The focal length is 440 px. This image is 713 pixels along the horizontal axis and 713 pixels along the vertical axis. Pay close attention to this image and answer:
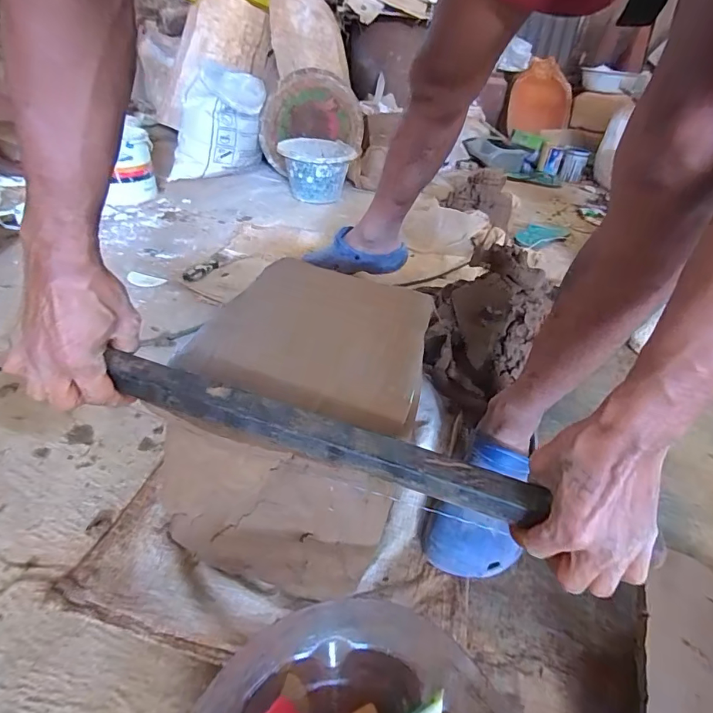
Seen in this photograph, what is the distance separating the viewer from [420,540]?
22.82 inches

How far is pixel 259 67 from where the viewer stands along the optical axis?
5.679 feet

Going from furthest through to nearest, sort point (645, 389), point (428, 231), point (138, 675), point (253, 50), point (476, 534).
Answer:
1. point (253, 50)
2. point (428, 231)
3. point (476, 534)
4. point (138, 675)
5. point (645, 389)

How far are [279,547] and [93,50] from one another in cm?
46.5

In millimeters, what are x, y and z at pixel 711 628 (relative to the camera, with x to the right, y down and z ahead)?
(353, 266, 447)

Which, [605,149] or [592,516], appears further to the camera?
[605,149]

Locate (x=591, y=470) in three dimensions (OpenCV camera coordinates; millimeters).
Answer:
(173, 82, 323)

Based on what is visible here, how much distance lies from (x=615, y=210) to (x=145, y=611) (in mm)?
608

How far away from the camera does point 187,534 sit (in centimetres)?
53.5

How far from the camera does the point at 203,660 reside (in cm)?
47.5

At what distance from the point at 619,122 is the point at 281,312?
6.178 ft

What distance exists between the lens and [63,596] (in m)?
0.51

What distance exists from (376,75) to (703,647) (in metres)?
1.95

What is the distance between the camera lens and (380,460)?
386 millimetres

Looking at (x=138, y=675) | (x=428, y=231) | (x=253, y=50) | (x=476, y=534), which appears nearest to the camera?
(x=138, y=675)

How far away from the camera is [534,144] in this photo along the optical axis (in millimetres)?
1867

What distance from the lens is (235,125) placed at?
1473 millimetres

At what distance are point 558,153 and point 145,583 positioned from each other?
6.924 ft

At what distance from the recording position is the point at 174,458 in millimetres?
489

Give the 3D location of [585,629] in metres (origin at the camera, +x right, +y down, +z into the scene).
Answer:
(0.257, 0.299, 0.511)

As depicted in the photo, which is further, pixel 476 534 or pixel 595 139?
pixel 595 139

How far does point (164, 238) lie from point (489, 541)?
1.04 metres

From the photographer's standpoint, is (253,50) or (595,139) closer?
(253,50)
